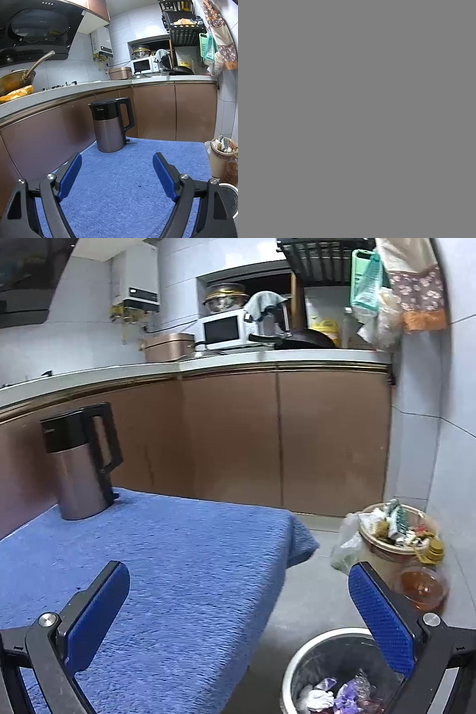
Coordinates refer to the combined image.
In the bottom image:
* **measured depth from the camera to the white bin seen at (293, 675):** 346 mm
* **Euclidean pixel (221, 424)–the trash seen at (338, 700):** 1090 mm
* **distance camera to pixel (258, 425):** 1101 mm
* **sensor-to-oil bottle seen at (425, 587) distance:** 506 mm
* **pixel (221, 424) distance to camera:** 1162 mm
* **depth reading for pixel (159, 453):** 1063 mm
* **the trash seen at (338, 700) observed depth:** 354 mm
